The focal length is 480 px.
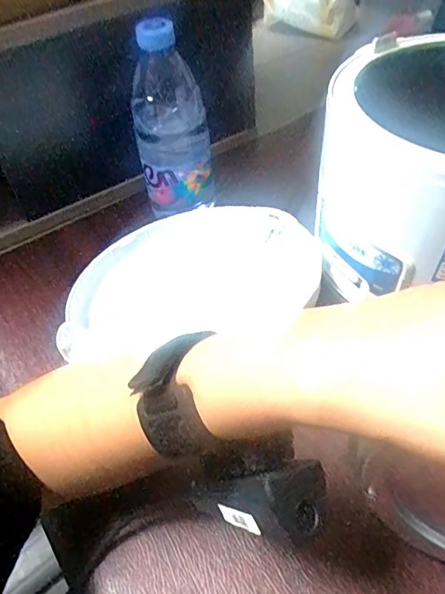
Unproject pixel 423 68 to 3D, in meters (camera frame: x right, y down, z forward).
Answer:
(0.162, -0.184, 0.381)

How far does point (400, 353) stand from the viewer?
0.158 meters

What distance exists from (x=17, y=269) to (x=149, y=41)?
0.282m

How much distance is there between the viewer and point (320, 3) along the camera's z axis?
818 mm

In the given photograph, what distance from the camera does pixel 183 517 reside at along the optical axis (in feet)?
1.047

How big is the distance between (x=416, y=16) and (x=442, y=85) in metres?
0.478

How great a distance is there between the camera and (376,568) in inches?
11.70

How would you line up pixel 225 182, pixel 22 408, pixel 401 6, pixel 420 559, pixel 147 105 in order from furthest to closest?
pixel 401 6 → pixel 225 182 → pixel 147 105 → pixel 420 559 → pixel 22 408

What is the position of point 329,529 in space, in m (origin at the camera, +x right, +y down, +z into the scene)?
(0.068, 0.147, 0.311)

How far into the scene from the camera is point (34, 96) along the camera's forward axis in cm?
50.3

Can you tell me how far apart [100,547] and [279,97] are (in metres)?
0.603

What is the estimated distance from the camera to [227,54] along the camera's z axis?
1.718ft

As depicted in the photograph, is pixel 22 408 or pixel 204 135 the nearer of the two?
pixel 22 408

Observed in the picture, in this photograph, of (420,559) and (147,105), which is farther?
(147,105)

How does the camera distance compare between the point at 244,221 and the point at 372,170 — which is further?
the point at 244,221

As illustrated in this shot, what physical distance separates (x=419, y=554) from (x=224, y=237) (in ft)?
0.959

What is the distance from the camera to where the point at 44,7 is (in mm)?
404

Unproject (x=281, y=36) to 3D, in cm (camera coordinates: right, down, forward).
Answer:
(10.5, -46.7, 84.4)

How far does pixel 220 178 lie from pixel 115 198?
0.145 meters

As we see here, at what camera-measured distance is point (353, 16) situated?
2.649ft

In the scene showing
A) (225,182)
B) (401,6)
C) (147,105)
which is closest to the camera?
(147,105)

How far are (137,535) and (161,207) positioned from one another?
11.56 inches

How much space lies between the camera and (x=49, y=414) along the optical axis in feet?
0.854
